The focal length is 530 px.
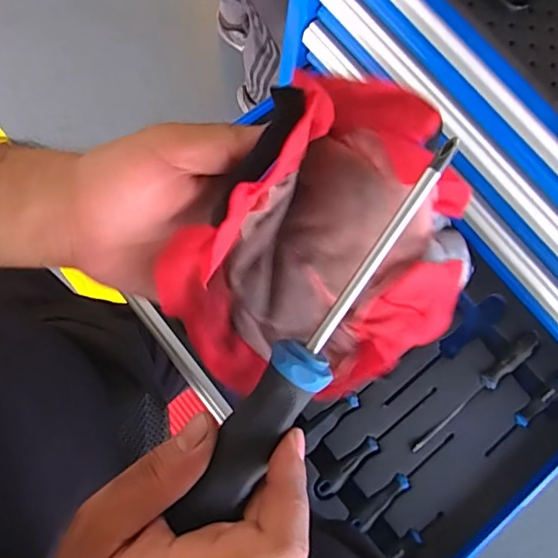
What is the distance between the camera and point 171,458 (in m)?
0.217

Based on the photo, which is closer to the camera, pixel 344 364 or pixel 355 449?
pixel 344 364

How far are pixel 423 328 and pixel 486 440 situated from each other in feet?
1.546

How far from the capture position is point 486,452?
66.0 centimetres

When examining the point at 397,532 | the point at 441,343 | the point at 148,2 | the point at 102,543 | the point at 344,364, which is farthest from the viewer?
the point at 148,2

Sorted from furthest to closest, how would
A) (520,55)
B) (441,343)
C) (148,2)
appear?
(148,2), (441,343), (520,55)

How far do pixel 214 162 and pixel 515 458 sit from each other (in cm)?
59.9

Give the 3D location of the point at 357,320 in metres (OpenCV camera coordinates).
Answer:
(0.038, 0.020, 0.260)

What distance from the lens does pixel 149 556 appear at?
199mm

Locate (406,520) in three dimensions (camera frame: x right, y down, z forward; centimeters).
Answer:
(15.0, 28.7, 63.7)

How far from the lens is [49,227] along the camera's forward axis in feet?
0.859

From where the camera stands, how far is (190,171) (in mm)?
234

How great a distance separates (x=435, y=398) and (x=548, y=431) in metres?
0.146

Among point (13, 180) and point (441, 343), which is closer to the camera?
point (13, 180)

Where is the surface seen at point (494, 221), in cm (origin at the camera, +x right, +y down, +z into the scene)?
(24.6, -6.6, 61.0)

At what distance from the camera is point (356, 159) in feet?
0.785

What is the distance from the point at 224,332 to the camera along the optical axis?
254 mm

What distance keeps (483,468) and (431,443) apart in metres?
0.069

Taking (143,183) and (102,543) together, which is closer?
(102,543)

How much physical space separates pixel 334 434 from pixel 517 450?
0.746 feet

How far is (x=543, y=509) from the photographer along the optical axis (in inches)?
53.56

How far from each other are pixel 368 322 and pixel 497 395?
49.6 cm

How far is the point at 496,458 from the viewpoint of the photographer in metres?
0.660
